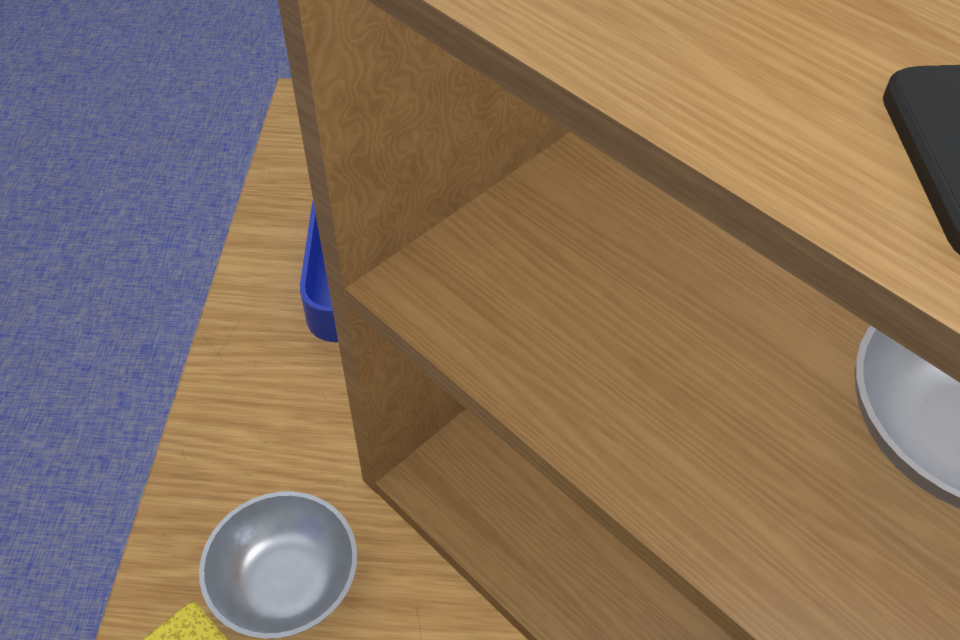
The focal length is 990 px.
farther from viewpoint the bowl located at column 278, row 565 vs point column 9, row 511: point column 9, row 511
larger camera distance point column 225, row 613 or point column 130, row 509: point column 130, row 509
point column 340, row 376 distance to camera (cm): 72
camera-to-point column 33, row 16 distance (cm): 206
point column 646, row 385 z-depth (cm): 46
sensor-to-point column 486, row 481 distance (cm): 65
